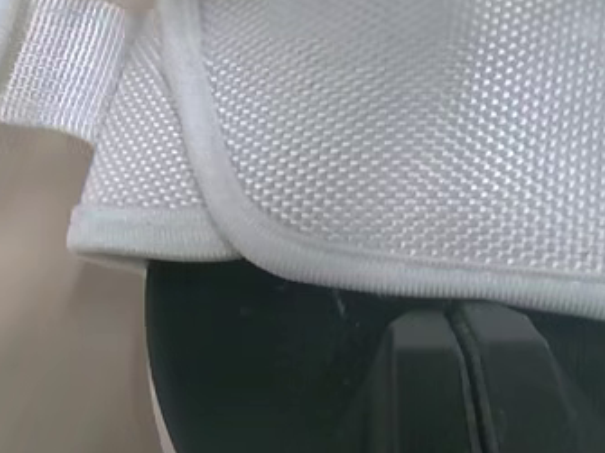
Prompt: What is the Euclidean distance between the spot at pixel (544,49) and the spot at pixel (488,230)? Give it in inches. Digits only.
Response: 1.2

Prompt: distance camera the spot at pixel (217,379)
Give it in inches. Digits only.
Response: 4.0

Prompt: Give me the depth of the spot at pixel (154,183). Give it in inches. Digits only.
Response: 4.5

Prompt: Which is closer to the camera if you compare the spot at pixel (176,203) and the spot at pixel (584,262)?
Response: spot at pixel (584,262)

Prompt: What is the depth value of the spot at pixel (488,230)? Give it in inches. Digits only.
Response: 3.7

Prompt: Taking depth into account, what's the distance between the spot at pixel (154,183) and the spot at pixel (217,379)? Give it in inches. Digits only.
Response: 1.3

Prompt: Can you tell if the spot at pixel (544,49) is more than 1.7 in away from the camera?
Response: yep

